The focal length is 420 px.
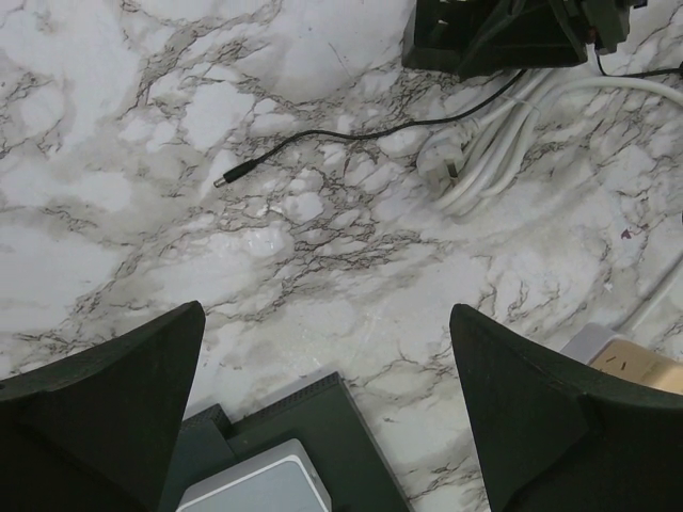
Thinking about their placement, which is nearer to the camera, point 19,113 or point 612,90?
point 19,113

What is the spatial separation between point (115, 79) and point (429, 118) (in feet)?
0.78

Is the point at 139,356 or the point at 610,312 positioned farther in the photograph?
the point at 610,312

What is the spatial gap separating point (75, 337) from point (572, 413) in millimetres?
367

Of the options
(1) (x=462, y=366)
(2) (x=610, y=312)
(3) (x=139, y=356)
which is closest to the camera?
(3) (x=139, y=356)

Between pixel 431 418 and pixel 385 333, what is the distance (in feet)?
0.29

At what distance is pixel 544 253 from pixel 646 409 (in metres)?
0.32

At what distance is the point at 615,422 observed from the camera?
60 mm

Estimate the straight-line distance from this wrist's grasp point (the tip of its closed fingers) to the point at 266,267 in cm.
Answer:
19.3

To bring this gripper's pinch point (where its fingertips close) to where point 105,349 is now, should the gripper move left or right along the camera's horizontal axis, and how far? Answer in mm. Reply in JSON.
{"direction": "left", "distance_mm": 51}

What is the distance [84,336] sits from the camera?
0.33 m

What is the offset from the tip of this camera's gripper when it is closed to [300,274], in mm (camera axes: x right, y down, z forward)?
(-29, -8, 187)

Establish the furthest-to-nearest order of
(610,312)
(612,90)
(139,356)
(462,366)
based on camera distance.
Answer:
1. (610,312)
2. (612,90)
3. (462,366)
4. (139,356)

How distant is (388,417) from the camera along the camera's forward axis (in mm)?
358

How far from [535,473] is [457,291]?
0.880 feet

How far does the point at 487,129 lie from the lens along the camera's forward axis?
1.031 feet

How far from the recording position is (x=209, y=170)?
32.1 centimetres

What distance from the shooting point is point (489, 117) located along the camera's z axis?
0.31 m

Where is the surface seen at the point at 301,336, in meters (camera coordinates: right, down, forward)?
(-0.036, 0.062, 0.343)

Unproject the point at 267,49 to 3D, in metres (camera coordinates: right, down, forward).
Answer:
(-0.058, -0.159, 0.312)

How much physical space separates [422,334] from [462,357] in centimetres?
21.8

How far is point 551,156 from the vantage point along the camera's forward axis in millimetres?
336

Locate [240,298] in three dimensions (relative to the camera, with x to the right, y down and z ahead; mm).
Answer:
(-84, 30, 336)

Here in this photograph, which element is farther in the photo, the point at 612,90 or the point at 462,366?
the point at 612,90

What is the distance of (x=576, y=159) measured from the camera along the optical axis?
1.108ft

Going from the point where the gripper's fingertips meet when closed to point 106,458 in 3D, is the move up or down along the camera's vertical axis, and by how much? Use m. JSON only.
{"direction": "down", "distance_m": 0.024}

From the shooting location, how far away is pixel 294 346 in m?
0.34
